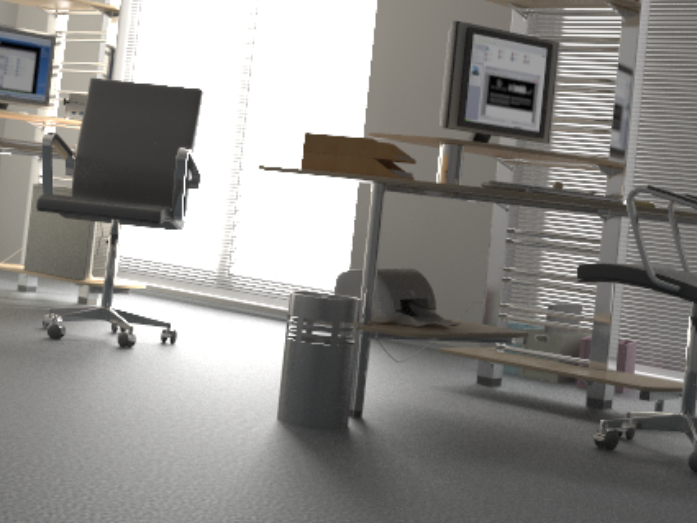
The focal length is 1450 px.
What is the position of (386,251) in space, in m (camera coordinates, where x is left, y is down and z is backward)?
(-0.18, -0.05, -7.07)

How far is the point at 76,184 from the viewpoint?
5964mm

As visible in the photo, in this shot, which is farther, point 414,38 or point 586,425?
point 414,38

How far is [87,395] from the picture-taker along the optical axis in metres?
4.28

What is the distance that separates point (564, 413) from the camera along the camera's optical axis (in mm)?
5141

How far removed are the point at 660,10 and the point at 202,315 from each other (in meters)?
2.63

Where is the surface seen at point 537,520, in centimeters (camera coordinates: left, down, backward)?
(-41, 56, -331)

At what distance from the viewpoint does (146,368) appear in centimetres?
504

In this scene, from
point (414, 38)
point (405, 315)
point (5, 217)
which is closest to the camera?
point (405, 315)

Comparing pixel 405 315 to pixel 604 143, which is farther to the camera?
pixel 604 143

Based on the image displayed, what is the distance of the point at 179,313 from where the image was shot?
7.17m

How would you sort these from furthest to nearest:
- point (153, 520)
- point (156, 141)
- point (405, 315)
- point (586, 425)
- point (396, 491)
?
point (156, 141)
point (586, 425)
point (405, 315)
point (396, 491)
point (153, 520)

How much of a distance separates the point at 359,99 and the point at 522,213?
1194mm

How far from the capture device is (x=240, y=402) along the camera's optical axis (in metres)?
4.51

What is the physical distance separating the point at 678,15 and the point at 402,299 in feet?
7.67

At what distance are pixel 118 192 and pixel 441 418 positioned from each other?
1942 mm

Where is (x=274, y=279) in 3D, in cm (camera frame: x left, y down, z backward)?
(39, 9, -774)

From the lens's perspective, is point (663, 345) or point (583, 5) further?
point (663, 345)

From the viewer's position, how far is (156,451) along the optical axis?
3555mm

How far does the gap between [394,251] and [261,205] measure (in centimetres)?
94

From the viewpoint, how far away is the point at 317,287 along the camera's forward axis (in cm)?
741

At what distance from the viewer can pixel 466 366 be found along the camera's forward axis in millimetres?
6297

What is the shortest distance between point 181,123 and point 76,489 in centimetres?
312
